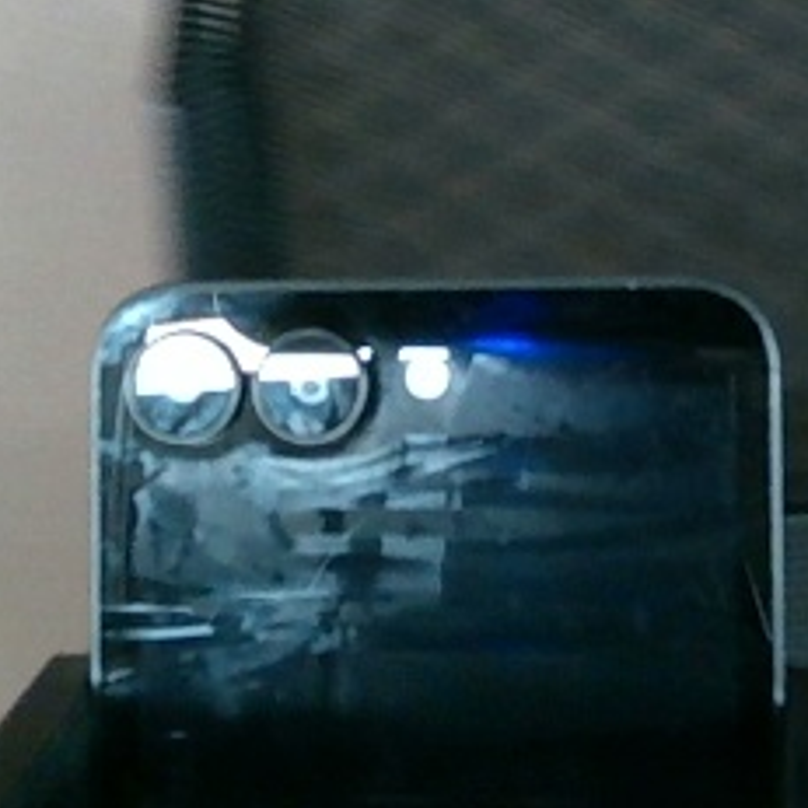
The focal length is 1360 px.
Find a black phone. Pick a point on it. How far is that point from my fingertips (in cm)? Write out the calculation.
Where the fingertips would meet: pixel (454, 718), depth ~ 16.4 cm
Black phone: pixel (438, 543), depth ~ 14.5 cm
Forward = object depth - fingertip depth = 14.5 - 16.4 = -1.9 cm
Right of the fingertips ~ 0.0 cm
Down from the fingertips ~ -2.6 cm
Distance = sqrt(forward**2 + right**2 + down**2) = sqrt((-1.9)**2 + 0.0**2 + (-2.6)**2) = 3.2 cm
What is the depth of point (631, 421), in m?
0.14
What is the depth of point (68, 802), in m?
0.14
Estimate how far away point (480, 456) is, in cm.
14.5
